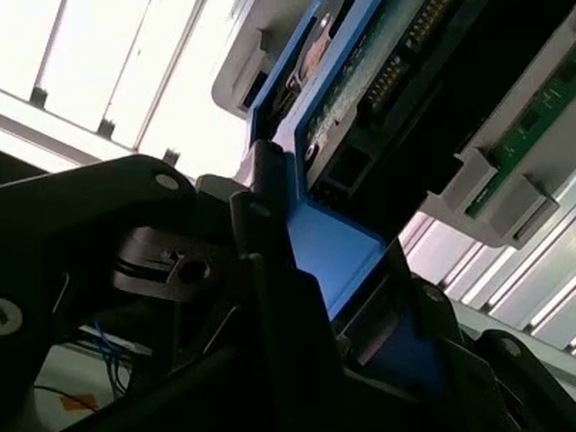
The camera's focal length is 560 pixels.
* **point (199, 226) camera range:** 11.4 centimetres.
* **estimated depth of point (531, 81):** 30.8 centimetres.
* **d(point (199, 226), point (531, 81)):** 25.5 centimetres.
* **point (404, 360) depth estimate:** 10.8 centimetres.
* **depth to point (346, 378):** 8.8 centimetres.
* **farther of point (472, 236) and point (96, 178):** Point (472, 236).
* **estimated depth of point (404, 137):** 12.0 centimetres.
